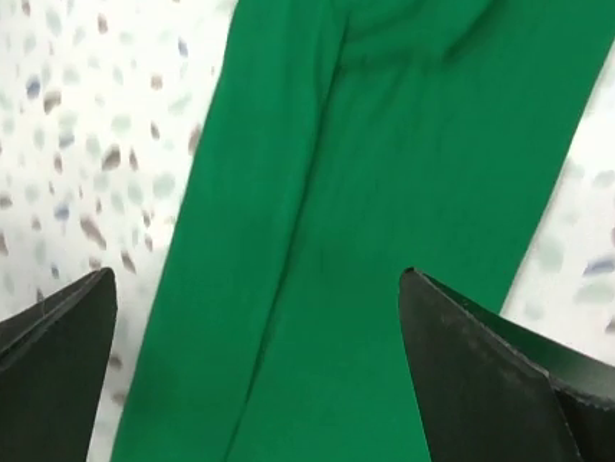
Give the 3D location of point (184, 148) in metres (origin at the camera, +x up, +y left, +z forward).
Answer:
(0.059, 0.088, 0.398)

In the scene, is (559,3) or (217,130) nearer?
(559,3)

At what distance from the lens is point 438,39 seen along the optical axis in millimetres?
331

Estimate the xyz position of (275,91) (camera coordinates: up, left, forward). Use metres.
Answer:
(0.091, 0.021, 0.368)

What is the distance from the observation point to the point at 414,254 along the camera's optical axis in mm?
353

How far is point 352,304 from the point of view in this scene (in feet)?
1.209

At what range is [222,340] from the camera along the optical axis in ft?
1.312

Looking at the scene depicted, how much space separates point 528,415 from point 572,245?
0.276m

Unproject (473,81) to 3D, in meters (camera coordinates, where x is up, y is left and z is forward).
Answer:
(0.087, -0.096, 0.332)

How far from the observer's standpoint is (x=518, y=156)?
1.083 ft

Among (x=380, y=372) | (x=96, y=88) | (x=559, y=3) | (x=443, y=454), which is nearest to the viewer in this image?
(x=443, y=454)

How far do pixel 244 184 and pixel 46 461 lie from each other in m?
0.294

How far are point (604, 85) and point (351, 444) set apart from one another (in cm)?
26.4

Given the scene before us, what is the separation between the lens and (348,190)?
0.362 meters

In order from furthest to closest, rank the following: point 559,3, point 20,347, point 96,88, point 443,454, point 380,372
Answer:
point 96,88 > point 380,372 > point 559,3 > point 443,454 > point 20,347

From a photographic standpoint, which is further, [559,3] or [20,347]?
[559,3]

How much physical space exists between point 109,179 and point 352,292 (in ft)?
0.665

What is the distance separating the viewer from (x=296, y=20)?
357mm

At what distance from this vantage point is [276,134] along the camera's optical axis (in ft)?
1.218

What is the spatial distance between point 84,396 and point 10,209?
1.291ft

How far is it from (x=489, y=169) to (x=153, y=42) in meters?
0.246

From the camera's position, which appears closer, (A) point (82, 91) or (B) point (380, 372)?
(B) point (380, 372)

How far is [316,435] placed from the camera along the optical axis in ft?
1.266
